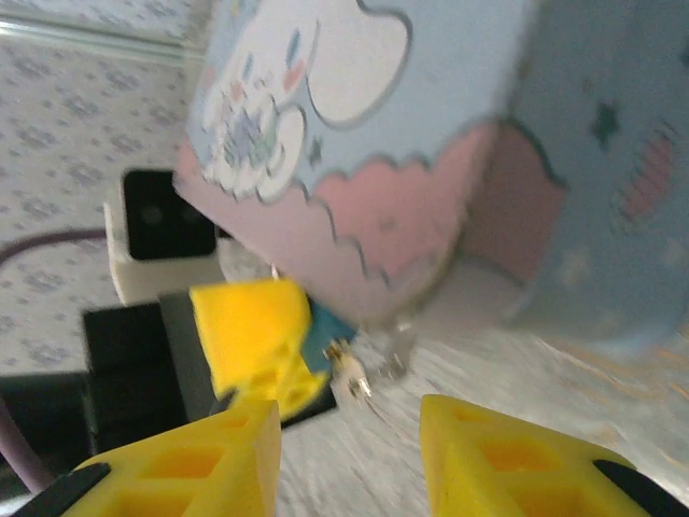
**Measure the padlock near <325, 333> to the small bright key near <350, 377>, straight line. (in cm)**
1.6 cm.

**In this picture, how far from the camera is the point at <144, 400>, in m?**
0.150 m.

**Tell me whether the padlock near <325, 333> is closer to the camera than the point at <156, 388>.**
Yes.

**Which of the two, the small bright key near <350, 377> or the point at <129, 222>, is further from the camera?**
The point at <129, 222>.

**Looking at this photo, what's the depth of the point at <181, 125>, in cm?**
75.9 cm.

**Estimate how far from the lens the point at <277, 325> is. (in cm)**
11.9 cm.

